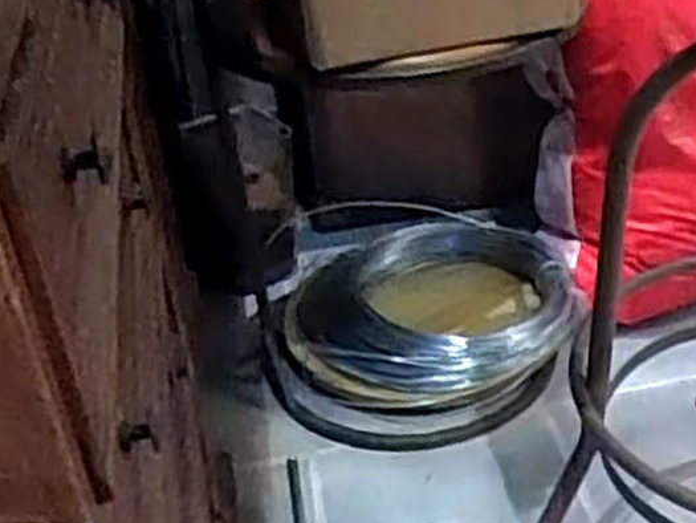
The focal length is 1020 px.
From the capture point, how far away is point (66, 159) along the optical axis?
457 mm

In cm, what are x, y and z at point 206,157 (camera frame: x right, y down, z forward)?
(-20.0, -15.1, 150.5)

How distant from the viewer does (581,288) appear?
1409 millimetres

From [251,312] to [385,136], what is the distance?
14.24 inches

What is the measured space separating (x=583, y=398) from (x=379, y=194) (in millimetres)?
832

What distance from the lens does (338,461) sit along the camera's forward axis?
1.294 metres

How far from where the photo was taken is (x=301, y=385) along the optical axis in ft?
4.554

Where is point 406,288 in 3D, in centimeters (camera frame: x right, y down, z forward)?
(8.8, 4.0, 152.4)

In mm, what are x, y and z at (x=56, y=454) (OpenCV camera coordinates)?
(-91, 61, 345)

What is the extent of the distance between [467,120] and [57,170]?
4.059 feet

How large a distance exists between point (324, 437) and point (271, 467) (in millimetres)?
86

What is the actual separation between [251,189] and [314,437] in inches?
16.12

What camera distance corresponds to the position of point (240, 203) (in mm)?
1554

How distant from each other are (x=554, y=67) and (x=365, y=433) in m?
0.546

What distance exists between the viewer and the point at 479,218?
5.732 feet

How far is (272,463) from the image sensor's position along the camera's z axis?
4.222 feet

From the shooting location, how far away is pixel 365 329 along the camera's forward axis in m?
1.329

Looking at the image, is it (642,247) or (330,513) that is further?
(642,247)

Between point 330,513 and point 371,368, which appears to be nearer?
point 330,513

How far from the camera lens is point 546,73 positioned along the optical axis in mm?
1362
